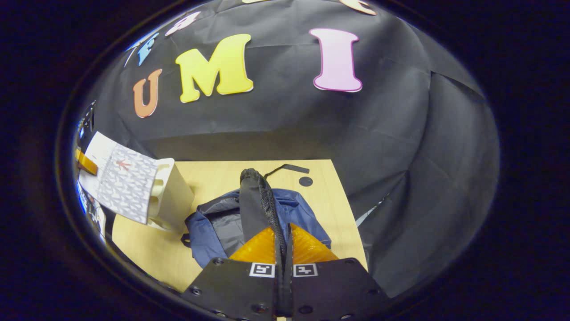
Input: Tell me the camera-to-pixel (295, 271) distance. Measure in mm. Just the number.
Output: 64
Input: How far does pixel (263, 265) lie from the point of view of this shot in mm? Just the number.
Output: 69
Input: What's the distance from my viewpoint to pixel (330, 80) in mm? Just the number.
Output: 353
